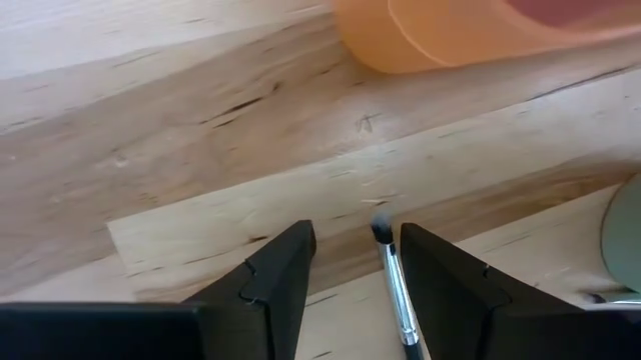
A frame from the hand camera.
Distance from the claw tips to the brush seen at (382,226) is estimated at 18 millimetres.
